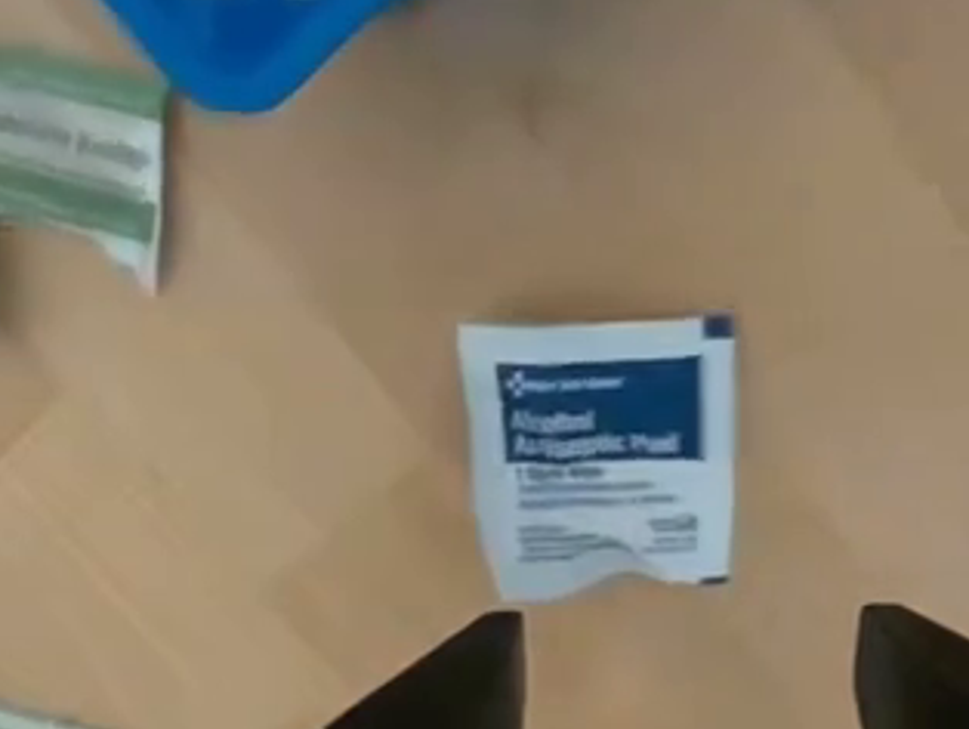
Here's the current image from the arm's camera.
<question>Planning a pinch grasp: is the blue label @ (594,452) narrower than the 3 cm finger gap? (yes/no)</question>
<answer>Yes.</answer>
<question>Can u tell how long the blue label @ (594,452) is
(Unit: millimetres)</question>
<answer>~34 mm.</answer>
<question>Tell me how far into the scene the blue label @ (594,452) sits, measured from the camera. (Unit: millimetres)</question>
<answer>~177 mm.</answer>
